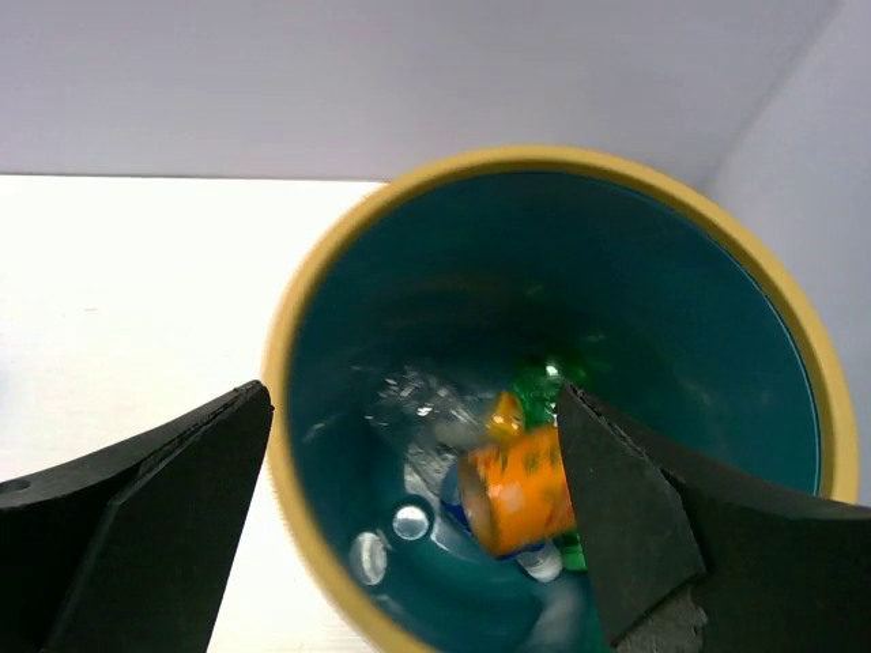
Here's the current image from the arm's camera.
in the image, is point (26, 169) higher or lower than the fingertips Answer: higher
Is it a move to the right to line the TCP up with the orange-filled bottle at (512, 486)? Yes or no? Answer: yes
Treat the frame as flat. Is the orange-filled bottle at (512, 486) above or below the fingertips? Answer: below
